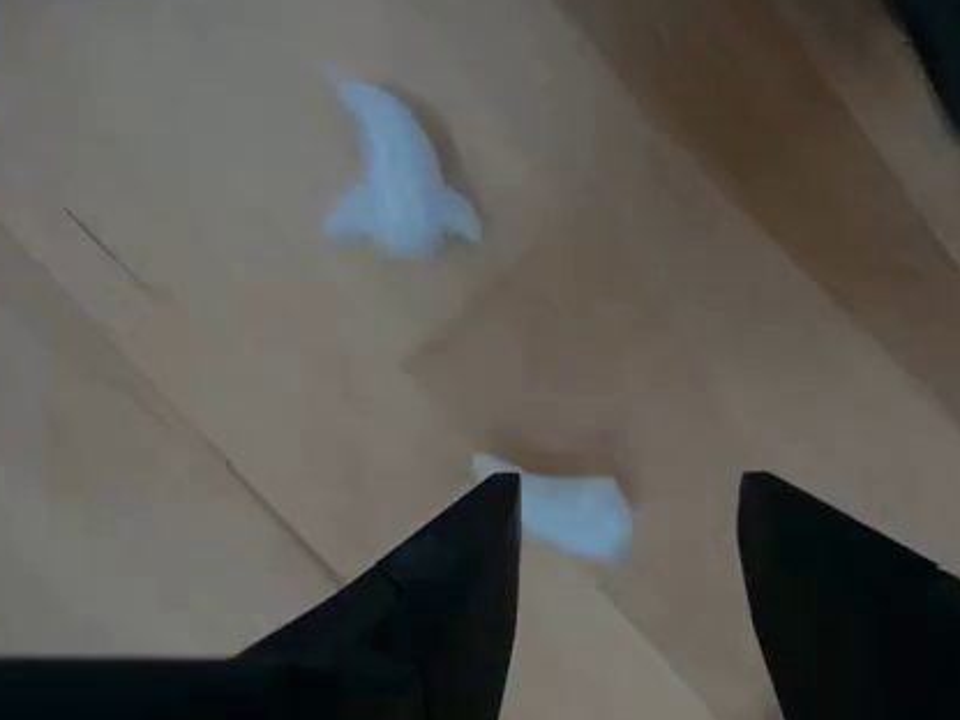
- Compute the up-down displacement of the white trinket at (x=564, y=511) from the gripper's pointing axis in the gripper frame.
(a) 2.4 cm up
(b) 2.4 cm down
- (b) 2.4 cm down
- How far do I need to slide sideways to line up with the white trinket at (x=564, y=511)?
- 1.1 cm to the left
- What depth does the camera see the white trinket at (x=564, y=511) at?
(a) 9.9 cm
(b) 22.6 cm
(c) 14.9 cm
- (c) 14.9 cm
